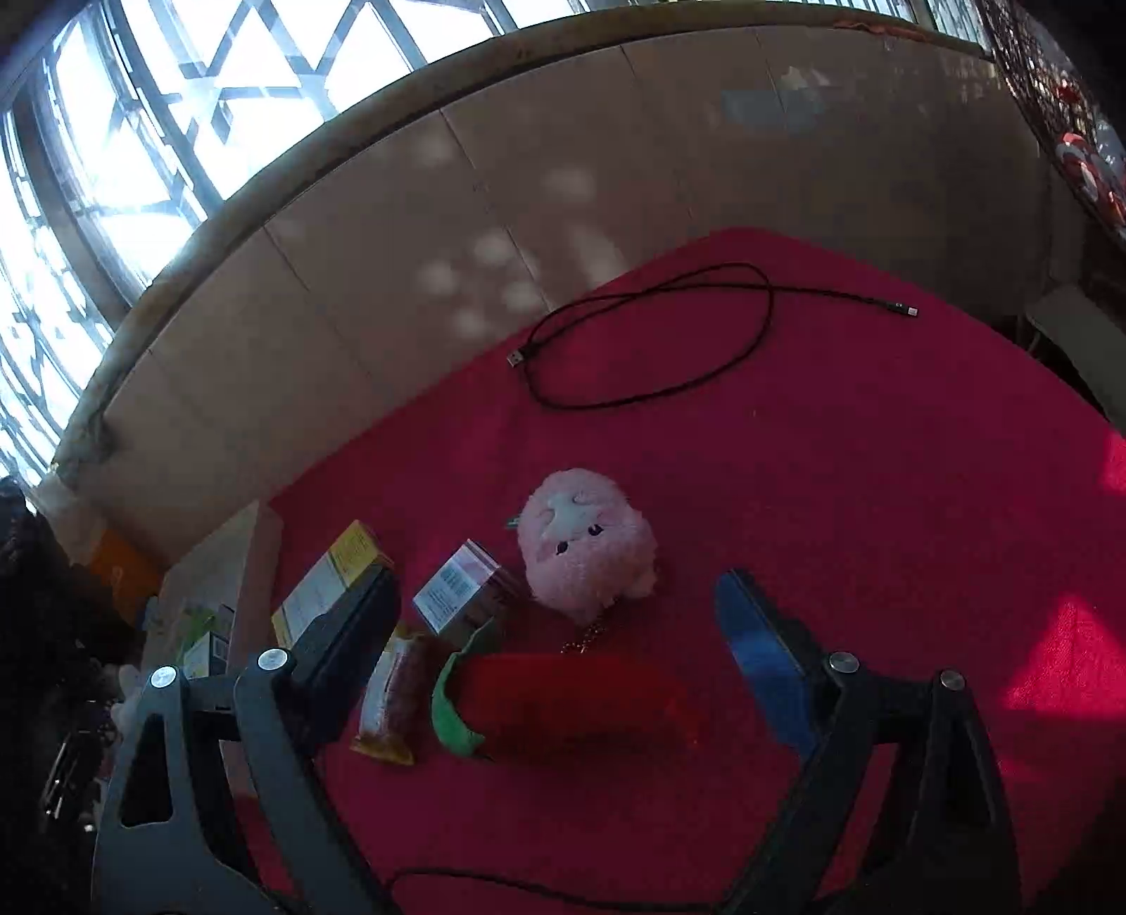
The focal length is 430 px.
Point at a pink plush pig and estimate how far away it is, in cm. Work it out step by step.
Location: (585, 546)
Opposite edges: (525, 571), (642, 513)
Size in the image = √((642 − 525)² + (571 − 513)²) = 131 px
True size ≈ 6.1 cm
Depth = focal length × true size / size in the image = 430 × 6.1 / 131 = 20.0 cm
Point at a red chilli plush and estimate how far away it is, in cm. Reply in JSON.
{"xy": [564, 697], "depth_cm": 14.5}
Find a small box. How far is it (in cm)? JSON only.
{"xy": [465, 592], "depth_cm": 20.7}
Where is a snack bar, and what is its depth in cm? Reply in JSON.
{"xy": [395, 694], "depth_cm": 19.4}
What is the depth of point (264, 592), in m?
0.322
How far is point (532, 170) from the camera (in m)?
0.353
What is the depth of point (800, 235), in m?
0.470
